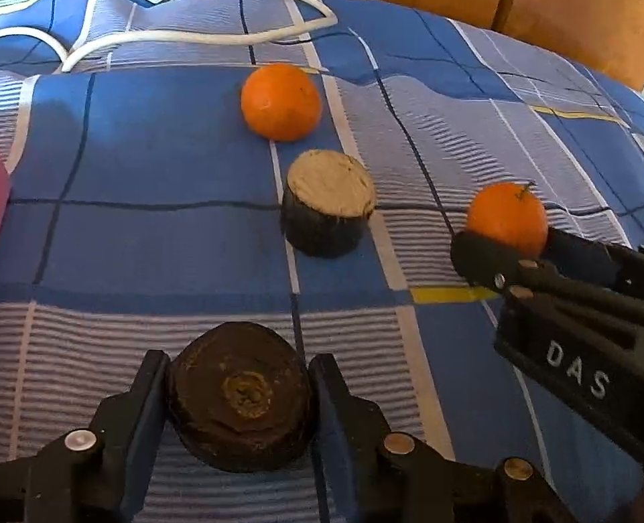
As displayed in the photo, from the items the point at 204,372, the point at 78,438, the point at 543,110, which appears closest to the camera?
the point at 78,438

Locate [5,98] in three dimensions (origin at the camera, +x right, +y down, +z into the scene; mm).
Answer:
(-161, -88, 156)

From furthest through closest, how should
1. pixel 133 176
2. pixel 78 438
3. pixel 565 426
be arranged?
pixel 133 176 → pixel 565 426 → pixel 78 438

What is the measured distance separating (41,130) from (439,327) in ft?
0.662

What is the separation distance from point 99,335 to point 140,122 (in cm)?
11.2

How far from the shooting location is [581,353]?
0.078 metres

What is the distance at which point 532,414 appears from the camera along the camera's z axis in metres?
0.130

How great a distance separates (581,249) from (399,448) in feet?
0.420

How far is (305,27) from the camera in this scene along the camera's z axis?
0.202 metres

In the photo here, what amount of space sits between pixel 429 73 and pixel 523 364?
232mm

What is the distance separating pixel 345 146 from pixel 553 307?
0.134 metres

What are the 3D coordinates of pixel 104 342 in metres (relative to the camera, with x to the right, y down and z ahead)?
(-0.068, 0.026, 0.115)

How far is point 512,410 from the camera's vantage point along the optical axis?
13.0 centimetres

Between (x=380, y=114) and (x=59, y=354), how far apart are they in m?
0.198

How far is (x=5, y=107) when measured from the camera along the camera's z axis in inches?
6.13

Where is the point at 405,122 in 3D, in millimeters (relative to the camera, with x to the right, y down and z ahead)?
(50, -77, 221)

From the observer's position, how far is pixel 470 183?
0.201 m

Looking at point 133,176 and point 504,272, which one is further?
point 133,176

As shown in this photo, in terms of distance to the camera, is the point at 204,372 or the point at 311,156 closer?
the point at 204,372

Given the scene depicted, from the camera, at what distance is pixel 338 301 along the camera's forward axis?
0.476 ft

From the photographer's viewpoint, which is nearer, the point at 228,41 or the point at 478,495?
the point at 478,495

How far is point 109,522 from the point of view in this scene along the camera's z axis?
57 mm

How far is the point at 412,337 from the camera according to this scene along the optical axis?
142 millimetres
